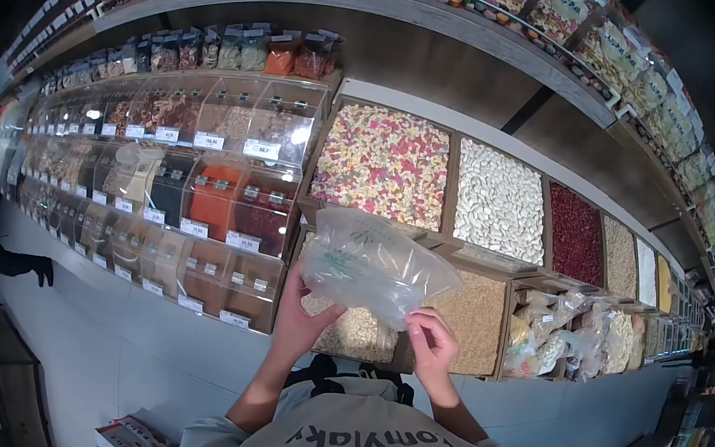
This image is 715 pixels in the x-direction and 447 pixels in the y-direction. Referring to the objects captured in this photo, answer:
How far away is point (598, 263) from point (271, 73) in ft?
4.079

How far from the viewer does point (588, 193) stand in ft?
5.241

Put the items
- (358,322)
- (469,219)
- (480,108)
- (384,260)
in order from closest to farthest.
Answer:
(384,260) → (469,219) → (358,322) → (480,108)

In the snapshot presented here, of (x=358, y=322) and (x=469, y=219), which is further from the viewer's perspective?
(x=358, y=322)

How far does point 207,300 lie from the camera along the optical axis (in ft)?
2.413

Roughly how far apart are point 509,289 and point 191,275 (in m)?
1.038

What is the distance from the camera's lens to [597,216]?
2.366ft

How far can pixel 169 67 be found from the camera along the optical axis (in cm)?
62.0

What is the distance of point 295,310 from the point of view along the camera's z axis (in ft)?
1.190

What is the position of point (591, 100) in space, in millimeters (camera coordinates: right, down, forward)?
(423, -237, 310)

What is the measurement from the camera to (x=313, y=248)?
36.1 cm

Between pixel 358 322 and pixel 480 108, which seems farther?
pixel 480 108

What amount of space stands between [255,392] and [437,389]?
28.4 centimetres

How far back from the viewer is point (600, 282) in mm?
645

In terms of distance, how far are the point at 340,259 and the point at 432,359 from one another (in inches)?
7.62

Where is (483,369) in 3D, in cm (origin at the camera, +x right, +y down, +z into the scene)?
(39.1, 44.5, 67.9)

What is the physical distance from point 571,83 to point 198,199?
958 mm

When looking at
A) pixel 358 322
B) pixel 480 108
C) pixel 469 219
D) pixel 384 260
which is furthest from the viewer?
pixel 480 108

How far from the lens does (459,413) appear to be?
353mm

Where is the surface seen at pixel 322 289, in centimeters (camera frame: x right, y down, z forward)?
(-4.9, 9.1, 36.7)

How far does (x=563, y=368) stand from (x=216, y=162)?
140.7 centimetres

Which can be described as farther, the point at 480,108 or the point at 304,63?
the point at 480,108

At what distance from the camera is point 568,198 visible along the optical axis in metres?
0.707
